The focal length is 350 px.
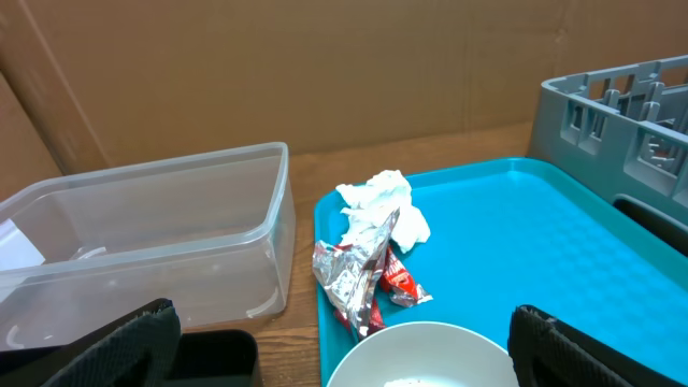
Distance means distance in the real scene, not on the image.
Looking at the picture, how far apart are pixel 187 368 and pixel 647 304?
1.164 feet

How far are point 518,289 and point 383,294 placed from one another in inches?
4.53

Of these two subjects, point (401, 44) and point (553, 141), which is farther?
point (401, 44)

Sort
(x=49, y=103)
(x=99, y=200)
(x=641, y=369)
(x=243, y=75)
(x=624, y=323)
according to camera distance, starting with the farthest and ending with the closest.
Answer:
(x=49, y=103)
(x=243, y=75)
(x=99, y=200)
(x=624, y=323)
(x=641, y=369)

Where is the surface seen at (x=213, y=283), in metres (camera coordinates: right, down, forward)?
(-0.106, 0.071, 0.280)

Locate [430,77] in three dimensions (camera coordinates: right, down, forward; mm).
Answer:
(138, -190, 567)

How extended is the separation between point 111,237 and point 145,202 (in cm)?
7.5

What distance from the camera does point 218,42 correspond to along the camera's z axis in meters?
0.545

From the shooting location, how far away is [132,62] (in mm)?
566

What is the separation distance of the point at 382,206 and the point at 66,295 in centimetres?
28.4

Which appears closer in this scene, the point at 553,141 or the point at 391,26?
the point at 553,141

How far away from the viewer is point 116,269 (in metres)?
0.262

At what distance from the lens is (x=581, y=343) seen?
0.070 m

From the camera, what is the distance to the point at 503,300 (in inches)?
11.33

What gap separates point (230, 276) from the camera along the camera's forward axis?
278 millimetres

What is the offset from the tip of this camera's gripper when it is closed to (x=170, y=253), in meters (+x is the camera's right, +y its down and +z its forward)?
(-0.128, 0.009, 0.161)

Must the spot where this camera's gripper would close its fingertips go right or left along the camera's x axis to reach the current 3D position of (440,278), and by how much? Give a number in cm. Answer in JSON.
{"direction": "right", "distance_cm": 8.7}

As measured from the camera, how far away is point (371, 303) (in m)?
0.263

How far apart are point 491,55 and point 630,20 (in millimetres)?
208

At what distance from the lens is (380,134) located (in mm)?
615

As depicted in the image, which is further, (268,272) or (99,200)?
(99,200)

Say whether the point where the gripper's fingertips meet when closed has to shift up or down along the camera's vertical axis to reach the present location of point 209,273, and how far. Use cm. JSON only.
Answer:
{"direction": "down", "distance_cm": 2.8}

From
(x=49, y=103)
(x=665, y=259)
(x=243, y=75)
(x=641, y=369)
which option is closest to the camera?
(x=641, y=369)

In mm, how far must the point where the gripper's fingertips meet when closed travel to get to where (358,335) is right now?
176

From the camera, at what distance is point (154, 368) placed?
84 millimetres

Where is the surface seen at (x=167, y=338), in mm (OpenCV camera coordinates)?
(-46, 37, 89)

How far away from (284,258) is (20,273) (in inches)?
7.81
